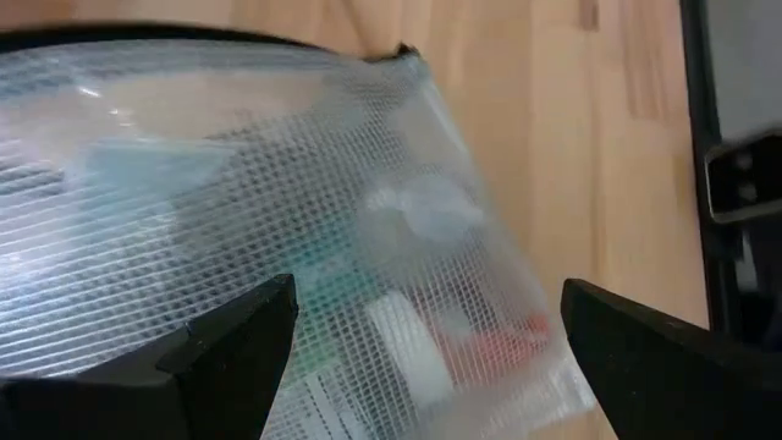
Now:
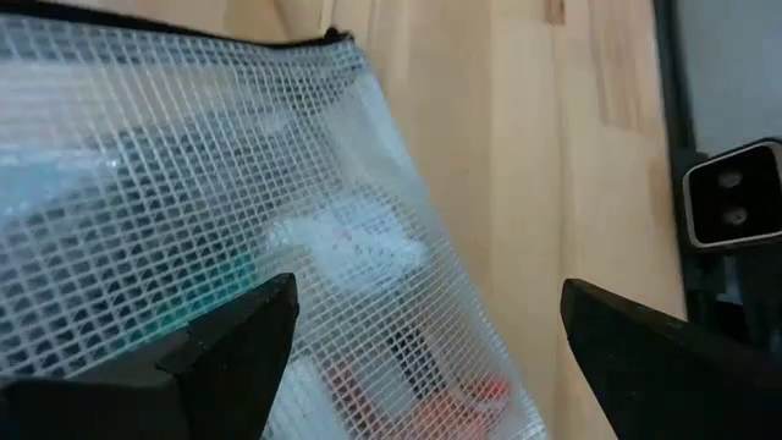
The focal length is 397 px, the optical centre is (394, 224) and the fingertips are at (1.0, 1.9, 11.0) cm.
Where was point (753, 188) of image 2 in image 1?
[764, 172]
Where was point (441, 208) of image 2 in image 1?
[491, 182]
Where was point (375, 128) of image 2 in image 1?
[440, 122]
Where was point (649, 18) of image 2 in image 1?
[677, 21]
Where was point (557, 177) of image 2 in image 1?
[589, 160]
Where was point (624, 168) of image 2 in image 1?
[650, 151]
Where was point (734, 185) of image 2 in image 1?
[748, 168]
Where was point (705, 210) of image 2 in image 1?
[723, 189]
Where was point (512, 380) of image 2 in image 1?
[551, 321]
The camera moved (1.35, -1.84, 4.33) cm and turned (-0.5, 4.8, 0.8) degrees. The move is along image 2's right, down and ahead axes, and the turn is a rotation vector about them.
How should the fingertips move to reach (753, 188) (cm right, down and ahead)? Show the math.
Match in image 1: (764, 172)
Lens distortion: small
Without the rotation = (764, 172) rotated by (0.5, -4.8, -0.8) degrees = (706, 168)
Shift in x = 706 - 753 = -47 px
Pixels from centre = 706 - 394 = 312 px
Depth = (focal length * move right - pixels from centre * move ahead) / shift = (397 * 1.35 - 312 * 4.33) / (-47) = (535.95 - 1350.96) / (-47) = -815.01 / (-47) = 17.3 cm
Right of the camera ~ 15.9 cm
Down from the camera ~ -1.6 cm
From the fingertips = (right, down, depth) - fingertips = (15.9, -1.6, 17.3) - (1.0, 1.9, 11.0) = (14.9, -3.5, 6.3) cm
Between the fingers? no
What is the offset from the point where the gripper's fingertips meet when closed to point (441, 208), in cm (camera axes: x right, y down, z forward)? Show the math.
Match in image 1: (491, 182)
Lens distortion: small
Without the rotation = (491, 182) rotated by (0.5, -4.8, -0.8) degrees = (456, 178)
Shift in y = 178 - 208 = -30 px
Pixels from centre = 178 - 224 = -46 px
Depth = (focal length * move down - pixels from centre * move ahead) / shift = (397 * (-1.84) - (-46) * 4.33) / (-30) = (-730.48 - (-199.18)) / (-30) = -531.3 / (-30) = 17.7 cm
Right of the camera = (x - centre x) * depth / focal length = (441 - 394) * 17.7 / 397 = 2.1 cm
Down from the camera = (y - centre y) * depth / focal length = (208 - 224) * 17.7 / 397 = -0.7 cm
From the fingertips = (right, down, depth) - fingertips = (2.1, -0.7, 17.7) - (1.0, 1.9, 11.0) = (1.1, -2.6, 6.7) cm
Between the fingers? no
